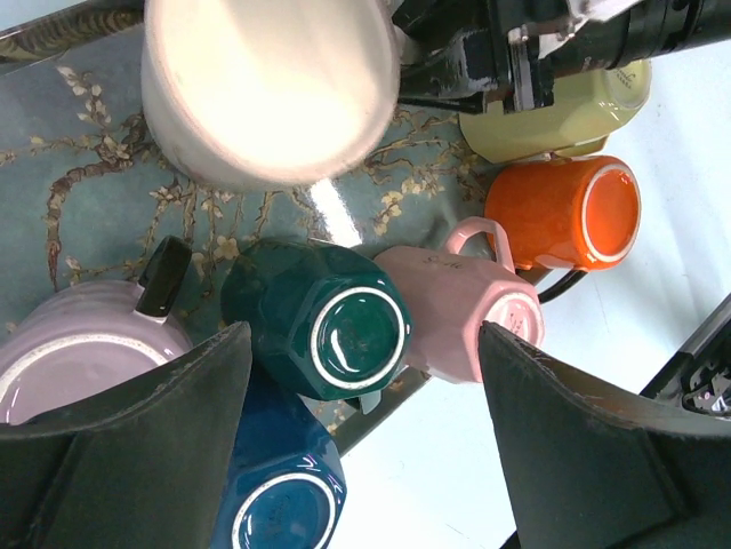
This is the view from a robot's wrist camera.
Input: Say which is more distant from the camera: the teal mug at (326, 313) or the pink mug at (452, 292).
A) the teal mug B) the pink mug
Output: B
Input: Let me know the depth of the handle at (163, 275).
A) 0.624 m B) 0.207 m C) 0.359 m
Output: B
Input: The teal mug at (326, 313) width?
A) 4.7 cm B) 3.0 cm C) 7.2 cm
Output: C
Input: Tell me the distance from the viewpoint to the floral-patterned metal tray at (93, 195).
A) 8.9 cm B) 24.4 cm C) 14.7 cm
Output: B
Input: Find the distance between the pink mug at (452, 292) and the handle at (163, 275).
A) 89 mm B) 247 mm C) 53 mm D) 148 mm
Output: D
